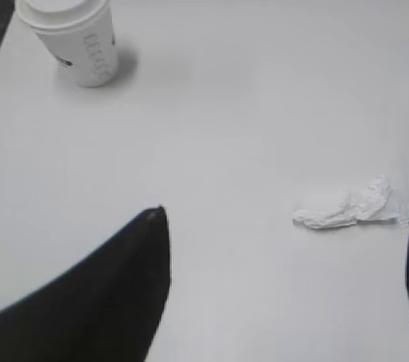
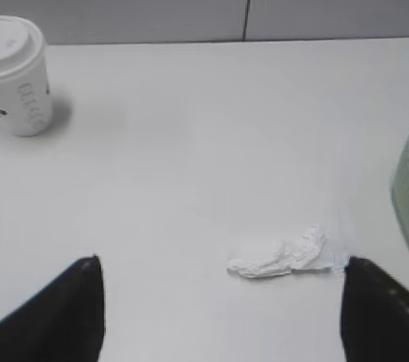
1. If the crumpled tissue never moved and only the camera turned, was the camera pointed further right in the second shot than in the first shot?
yes
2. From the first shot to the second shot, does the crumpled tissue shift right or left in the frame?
left
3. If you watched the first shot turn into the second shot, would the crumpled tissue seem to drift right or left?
left
